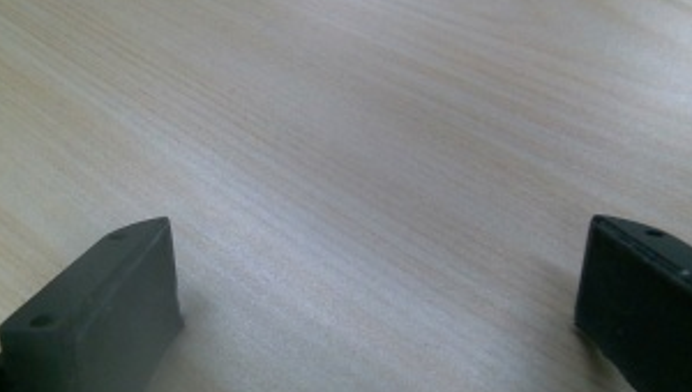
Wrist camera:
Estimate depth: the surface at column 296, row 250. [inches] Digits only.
4.3
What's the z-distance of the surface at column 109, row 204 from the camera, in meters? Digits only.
0.113
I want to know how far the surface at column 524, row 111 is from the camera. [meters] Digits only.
0.129
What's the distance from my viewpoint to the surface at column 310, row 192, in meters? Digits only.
0.116
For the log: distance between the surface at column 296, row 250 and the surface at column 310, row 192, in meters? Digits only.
0.015
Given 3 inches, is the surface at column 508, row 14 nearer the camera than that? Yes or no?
No.
